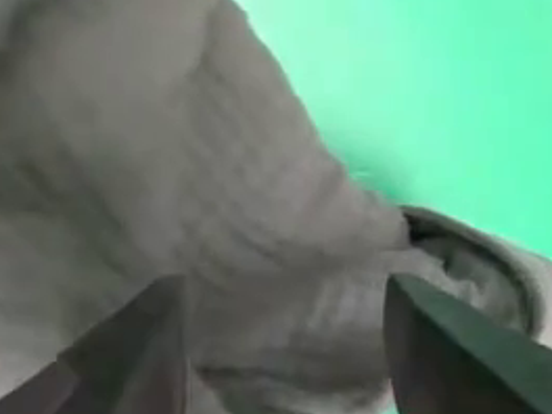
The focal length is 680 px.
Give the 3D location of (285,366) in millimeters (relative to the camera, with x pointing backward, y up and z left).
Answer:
(-150, -35, -2)

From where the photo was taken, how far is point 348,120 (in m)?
0.19

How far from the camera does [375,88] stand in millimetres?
190

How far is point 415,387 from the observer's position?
0.10 m

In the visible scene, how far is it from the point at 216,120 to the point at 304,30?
44 mm

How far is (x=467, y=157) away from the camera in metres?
0.21

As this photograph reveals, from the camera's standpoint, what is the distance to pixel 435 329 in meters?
0.09

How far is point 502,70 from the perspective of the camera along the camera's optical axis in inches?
8.07

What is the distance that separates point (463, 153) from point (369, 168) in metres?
0.03

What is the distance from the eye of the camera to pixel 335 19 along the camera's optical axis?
0.18m

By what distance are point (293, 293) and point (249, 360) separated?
1.8 centimetres

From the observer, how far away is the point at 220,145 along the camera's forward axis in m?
0.15

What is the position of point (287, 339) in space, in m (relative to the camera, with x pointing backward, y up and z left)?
(-0.150, -0.029, -0.002)

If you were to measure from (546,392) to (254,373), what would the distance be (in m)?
0.09

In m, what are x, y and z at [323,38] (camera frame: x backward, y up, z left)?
(-0.179, 0.044, -0.012)

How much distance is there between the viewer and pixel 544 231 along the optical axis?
23.3cm

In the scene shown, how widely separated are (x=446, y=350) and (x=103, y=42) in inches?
3.58
